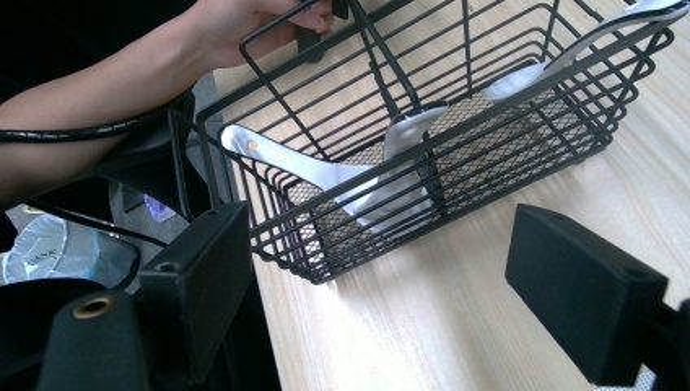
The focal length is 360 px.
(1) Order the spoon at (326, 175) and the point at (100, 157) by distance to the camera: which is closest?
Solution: The spoon at (326, 175)
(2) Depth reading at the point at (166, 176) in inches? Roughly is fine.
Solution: 17 inches
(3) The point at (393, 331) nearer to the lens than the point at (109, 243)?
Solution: Yep
